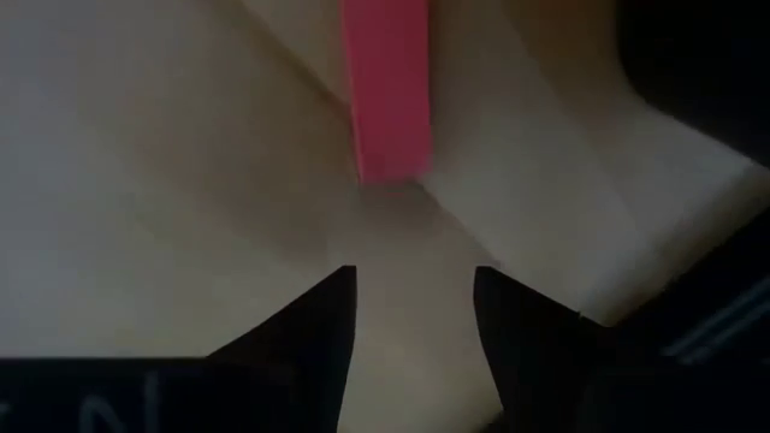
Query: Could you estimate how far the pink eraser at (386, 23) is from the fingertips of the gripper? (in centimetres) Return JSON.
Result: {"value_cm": 6.8}
